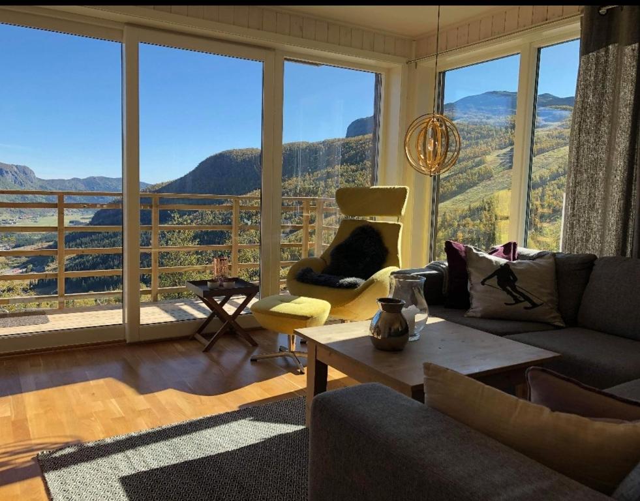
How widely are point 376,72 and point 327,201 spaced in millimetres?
1347

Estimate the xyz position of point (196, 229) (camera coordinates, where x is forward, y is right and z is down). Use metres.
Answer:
(4.32, -1.01, -0.17)

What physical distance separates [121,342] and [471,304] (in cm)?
260

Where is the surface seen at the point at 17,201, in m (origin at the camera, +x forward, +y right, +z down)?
(3.67, -2.10, -0.34)

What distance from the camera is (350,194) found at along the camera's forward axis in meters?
4.39

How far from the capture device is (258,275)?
4609 mm

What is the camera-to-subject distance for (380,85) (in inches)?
203

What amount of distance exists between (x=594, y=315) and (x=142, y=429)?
8.14 feet

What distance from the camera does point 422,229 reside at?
517 centimetres

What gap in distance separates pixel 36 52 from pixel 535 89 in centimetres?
361

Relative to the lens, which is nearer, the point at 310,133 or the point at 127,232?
the point at 127,232

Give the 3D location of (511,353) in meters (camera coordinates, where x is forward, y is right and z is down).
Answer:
(2.28, 0.83, 0.45)

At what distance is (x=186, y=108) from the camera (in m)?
4.20

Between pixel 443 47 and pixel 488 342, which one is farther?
pixel 443 47

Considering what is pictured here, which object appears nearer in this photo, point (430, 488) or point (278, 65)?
point (430, 488)

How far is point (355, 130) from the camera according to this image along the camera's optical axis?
5.00 m

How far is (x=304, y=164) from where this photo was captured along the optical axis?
186 inches

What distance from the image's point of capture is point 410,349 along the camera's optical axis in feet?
7.64

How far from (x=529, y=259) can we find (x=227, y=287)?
212 centimetres

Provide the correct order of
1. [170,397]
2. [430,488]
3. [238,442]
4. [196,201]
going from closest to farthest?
[430,488]
[238,442]
[170,397]
[196,201]

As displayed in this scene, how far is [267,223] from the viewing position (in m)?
4.55

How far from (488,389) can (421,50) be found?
14.5 feet

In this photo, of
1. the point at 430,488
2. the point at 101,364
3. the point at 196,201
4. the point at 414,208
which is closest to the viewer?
the point at 430,488
